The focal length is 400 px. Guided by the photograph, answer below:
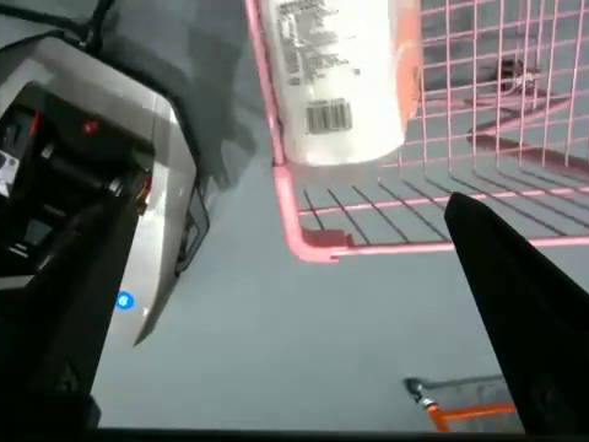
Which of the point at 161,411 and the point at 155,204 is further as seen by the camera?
the point at 161,411

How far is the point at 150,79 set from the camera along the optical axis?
2.936 ft

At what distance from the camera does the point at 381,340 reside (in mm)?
1302

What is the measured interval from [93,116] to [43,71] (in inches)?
4.30

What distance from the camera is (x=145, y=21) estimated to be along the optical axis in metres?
0.850

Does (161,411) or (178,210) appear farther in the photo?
(161,411)

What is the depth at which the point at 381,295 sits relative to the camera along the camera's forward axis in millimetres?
1214

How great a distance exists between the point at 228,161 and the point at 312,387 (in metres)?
0.849

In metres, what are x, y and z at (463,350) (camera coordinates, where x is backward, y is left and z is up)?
(-1.328, -0.523, -0.407)

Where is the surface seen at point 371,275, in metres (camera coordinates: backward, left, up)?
(-1.177, -0.212, -0.156)

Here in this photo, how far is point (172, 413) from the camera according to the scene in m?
1.455

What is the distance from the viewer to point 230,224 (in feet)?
3.554

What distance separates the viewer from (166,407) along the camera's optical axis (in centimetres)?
143.5

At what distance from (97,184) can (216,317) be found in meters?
0.604

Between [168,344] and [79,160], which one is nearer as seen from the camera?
[79,160]

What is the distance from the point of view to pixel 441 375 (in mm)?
1380

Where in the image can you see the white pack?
[340,80]

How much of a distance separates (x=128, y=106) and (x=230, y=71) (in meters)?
0.277
